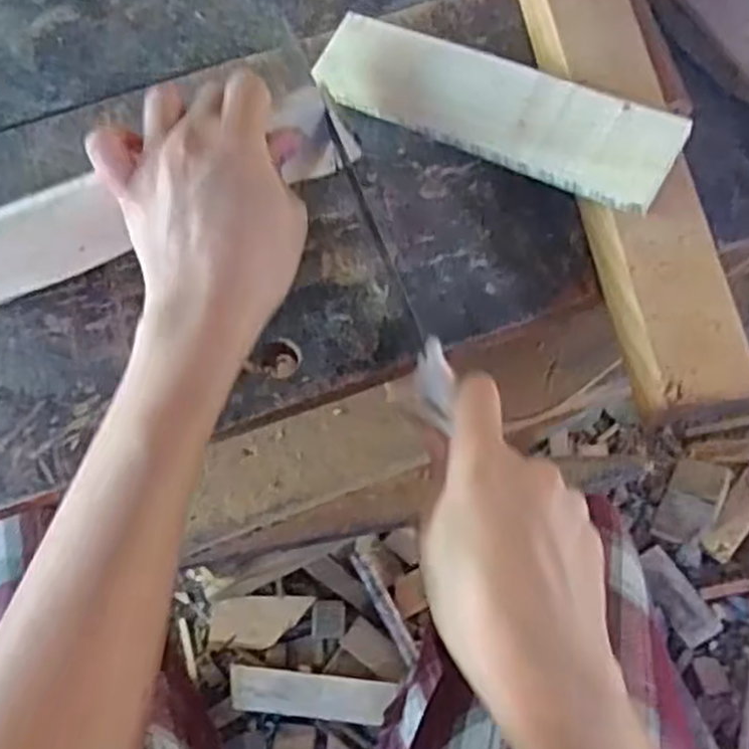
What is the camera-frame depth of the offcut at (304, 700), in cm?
98.5
